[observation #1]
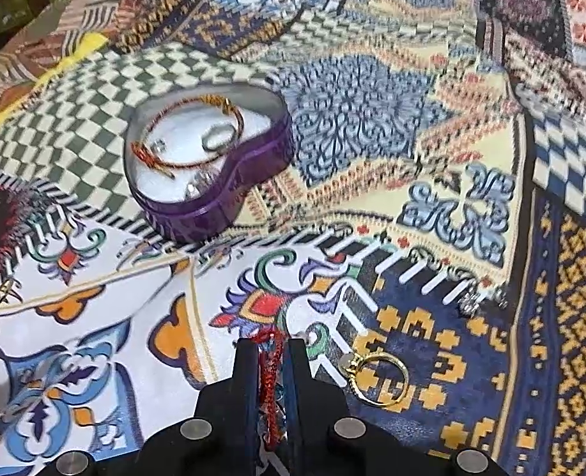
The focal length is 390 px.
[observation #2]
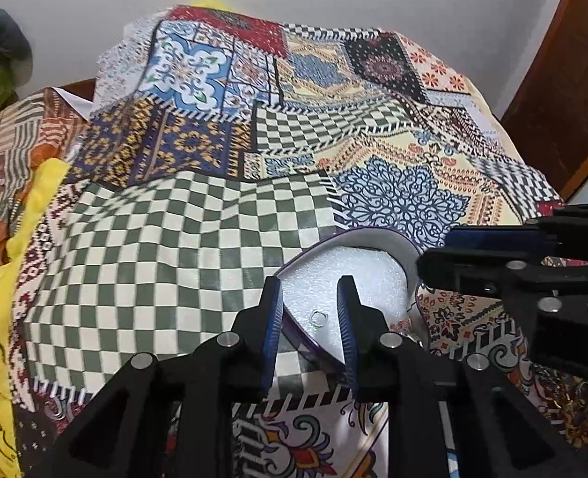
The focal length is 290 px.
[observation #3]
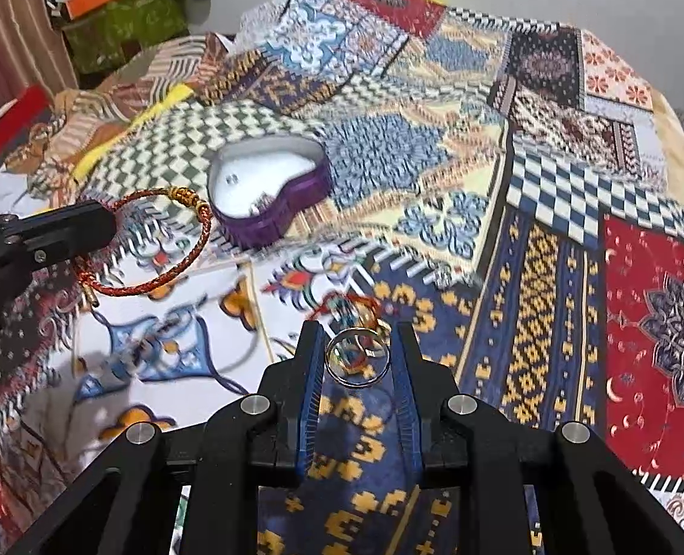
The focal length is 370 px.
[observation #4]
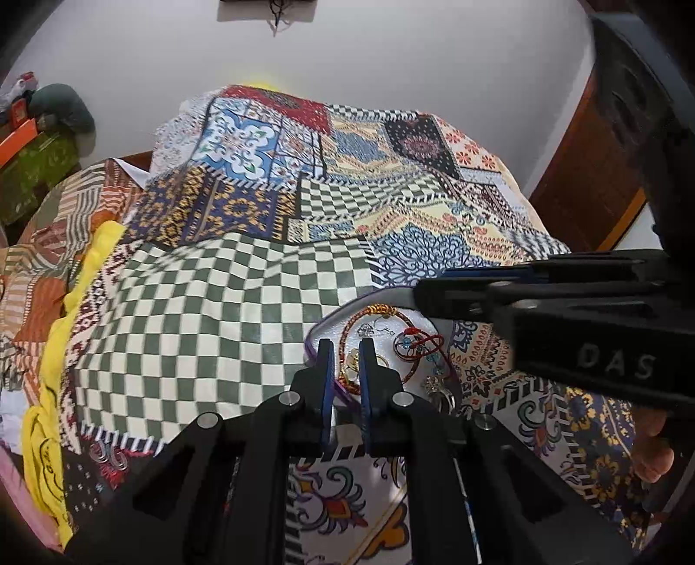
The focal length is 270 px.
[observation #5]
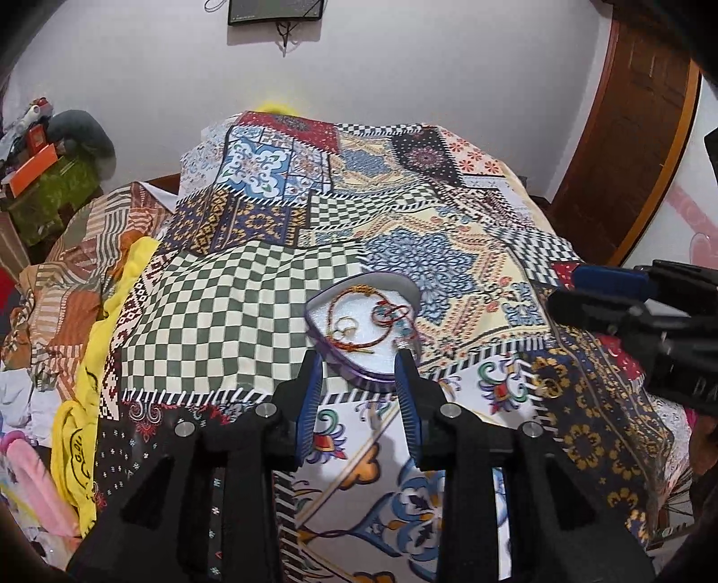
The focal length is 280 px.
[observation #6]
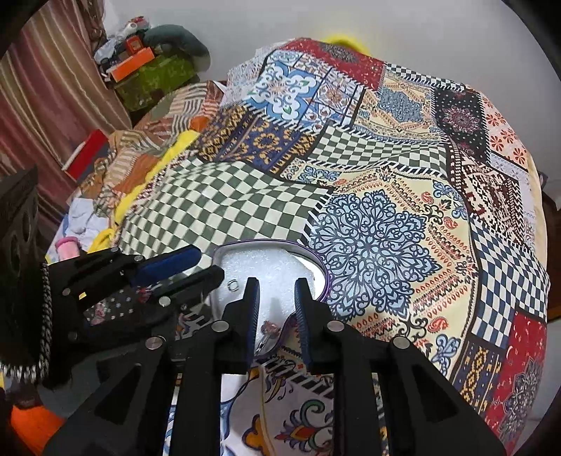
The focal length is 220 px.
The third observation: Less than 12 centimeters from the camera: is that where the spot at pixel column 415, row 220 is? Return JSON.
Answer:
{"estimate": false}
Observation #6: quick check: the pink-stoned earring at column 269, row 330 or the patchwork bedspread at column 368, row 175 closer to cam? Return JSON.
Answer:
{"estimate": "pink-stoned earring"}
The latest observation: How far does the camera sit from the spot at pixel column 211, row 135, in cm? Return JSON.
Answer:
{"estimate_cm": 36}
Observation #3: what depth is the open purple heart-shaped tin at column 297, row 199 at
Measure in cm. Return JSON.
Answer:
{"estimate_cm": 28}
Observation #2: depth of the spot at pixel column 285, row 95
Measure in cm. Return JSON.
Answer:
{"estimate_cm": 38}
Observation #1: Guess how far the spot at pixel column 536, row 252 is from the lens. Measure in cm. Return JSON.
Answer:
{"estimate_cm": 16}
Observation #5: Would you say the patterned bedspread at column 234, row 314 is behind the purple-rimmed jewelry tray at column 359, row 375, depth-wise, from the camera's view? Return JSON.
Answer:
{"estimate": true}
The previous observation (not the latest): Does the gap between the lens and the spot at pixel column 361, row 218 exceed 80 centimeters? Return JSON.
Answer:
{"estimate": false}
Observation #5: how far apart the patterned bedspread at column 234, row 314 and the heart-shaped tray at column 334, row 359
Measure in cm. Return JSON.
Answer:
{"estimate_cm": 10}
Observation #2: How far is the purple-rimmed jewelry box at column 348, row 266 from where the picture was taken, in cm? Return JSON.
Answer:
{"estimate_cm": 18}
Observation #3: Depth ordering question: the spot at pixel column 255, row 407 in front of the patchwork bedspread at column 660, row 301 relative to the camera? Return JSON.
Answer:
{"estimate": true}
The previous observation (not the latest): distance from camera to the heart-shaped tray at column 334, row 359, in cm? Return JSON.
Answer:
{"estimate_cm": 20}
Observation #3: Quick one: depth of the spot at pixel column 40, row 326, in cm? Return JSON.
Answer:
{"estimate_cm": 23}
